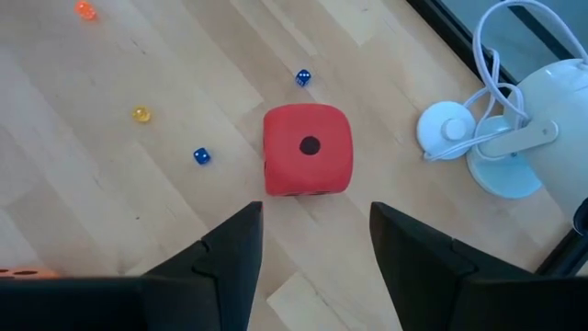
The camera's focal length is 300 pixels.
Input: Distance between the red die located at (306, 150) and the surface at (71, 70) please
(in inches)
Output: 11.2
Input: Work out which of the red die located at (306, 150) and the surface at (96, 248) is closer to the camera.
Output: red die located at (306, 150)
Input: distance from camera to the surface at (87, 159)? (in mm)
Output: 317
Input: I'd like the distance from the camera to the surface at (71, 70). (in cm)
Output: 33.2
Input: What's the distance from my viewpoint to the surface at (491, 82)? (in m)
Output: 0.262
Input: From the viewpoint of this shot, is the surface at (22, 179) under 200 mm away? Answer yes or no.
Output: no
